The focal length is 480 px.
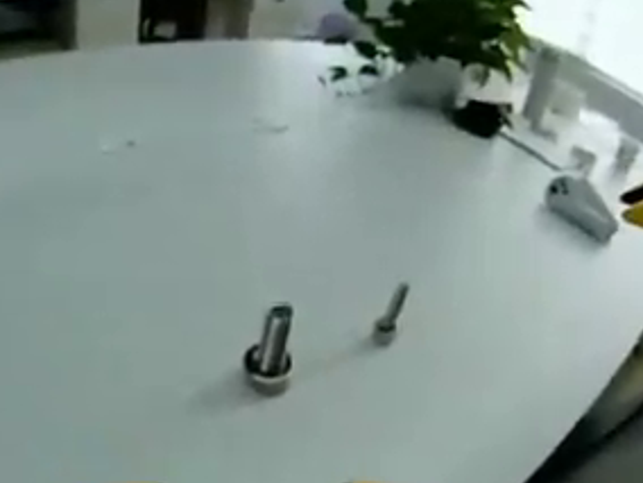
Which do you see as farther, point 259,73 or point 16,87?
point 259,73

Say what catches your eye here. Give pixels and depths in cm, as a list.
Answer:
- smaller bolt (392, 314): 38.7 cm
- white table (57, 246): 41.0 cm
- threaded stud (268, 350): 31.6 cm
- potted plant (449, 17): 92.6 cm

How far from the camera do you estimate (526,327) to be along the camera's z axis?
1.532 ft

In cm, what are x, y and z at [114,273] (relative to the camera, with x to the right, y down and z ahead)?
(-18.3, 2.7, 39.8)

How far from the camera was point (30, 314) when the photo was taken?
335mm

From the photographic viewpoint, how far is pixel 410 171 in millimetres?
719

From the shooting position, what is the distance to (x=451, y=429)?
341 millimetres

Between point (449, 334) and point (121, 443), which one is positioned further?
point (449, 334)

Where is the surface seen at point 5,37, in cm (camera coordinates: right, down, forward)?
(-314.2, -221.0, 385.7)

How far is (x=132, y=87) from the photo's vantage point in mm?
812

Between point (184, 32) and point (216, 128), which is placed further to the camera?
point (184, 32)

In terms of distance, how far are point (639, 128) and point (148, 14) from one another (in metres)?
3.713

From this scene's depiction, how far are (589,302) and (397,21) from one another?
72.8cm

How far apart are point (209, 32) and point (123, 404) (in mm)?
3750

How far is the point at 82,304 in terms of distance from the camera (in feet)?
1.176

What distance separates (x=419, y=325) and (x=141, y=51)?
97.2 centimetres

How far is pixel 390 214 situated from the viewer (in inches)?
23.27

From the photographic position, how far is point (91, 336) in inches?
13.17
